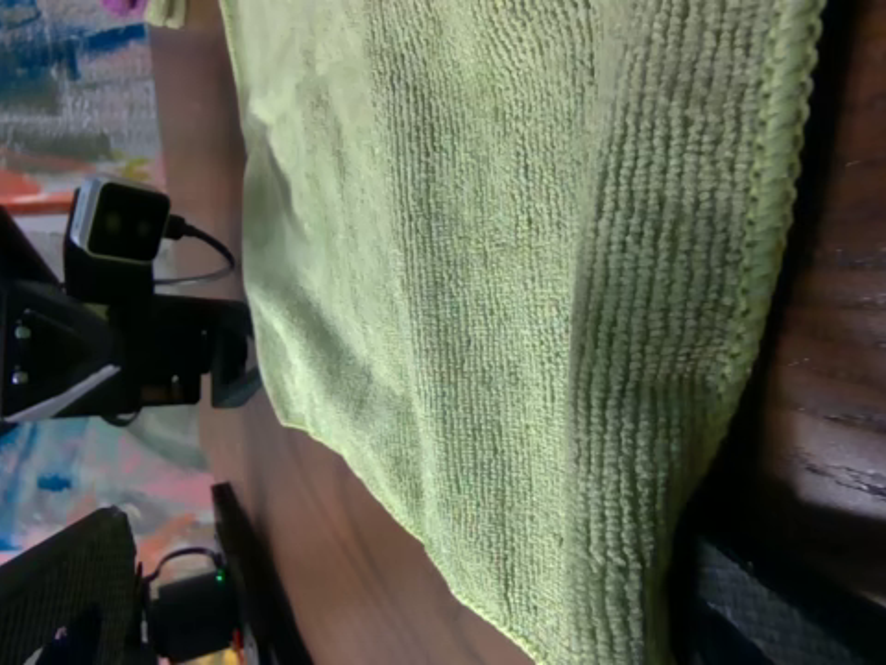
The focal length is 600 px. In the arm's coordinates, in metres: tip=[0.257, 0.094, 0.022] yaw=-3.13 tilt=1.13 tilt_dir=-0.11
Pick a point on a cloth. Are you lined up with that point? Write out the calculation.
Cloth: pixel (541, 278)
Where the gripper would land if lowered vertically: (581, 488)
Error right in the image ≈ -0.017 m
Error up in the image ≈ 0.037 m
Image right, in the arm's axes = (cos(yaw), sin(yaw)) = (cos(-3.13), sin(-3.13)) = (-1.000, -0.012)
Image up, in the arm's axes = (-sin(yaw), cos(yaw)) = (0.012, -1.000)
Move = error right × image right + error up × image up = -0.017 × (-1.000, -0.012) + 0.037 × (0.012, -1.000) = (0.017, -0.037) m
Target = tip + move = (0.257, 0.094) + (0.017, -0.037) = (0.274, 0.057) m
Length of the move = √(0.017² + (-0.037)²) = 0.041 m
Lined up (within 0.02 m)? 0.041 ≥ 0.02, so no
